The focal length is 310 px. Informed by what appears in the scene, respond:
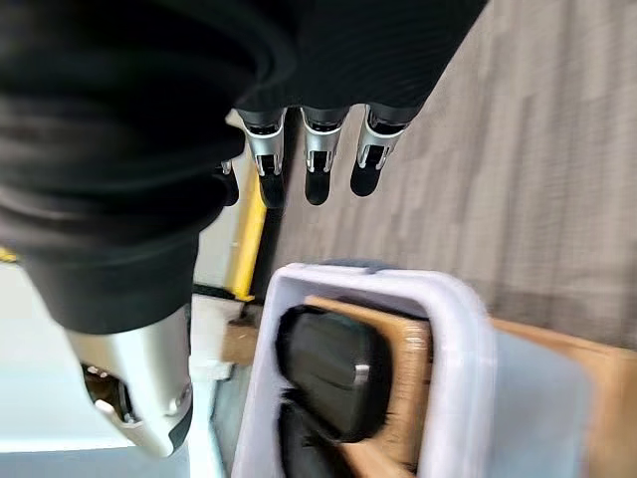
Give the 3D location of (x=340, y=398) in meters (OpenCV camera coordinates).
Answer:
(0.038, 0.146, 0.316)

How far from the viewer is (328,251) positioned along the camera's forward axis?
1.167 meters

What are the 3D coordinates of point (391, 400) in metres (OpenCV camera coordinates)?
(0.081, 0.135, 0.289)

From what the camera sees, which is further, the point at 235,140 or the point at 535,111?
the point at 535,111

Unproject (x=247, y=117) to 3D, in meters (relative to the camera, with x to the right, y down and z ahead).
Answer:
(-0.022, -0.054, 0.125)

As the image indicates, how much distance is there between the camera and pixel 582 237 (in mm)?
506

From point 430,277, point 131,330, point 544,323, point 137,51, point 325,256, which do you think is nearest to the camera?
point 137,51

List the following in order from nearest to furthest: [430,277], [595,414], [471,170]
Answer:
1. [430,277]
2. [595,414]
3. [471,170]

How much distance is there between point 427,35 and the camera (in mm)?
66

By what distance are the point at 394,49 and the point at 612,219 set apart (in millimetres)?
612

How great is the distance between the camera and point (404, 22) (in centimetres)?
6.3

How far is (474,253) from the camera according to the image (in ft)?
2.184

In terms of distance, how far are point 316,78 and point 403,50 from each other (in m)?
0.020

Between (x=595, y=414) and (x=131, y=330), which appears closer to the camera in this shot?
(x=131, y=330)

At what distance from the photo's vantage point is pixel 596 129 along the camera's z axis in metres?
0.523

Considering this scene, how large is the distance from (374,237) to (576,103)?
0.531 meters

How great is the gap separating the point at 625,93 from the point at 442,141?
35.8 centimetres

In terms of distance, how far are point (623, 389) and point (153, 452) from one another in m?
0.483

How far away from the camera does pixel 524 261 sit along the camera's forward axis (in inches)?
22.69

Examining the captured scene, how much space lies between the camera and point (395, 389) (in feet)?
0.943

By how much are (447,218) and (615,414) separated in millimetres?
486

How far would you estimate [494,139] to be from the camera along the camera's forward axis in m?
0.687

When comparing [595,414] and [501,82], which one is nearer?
[595,414]
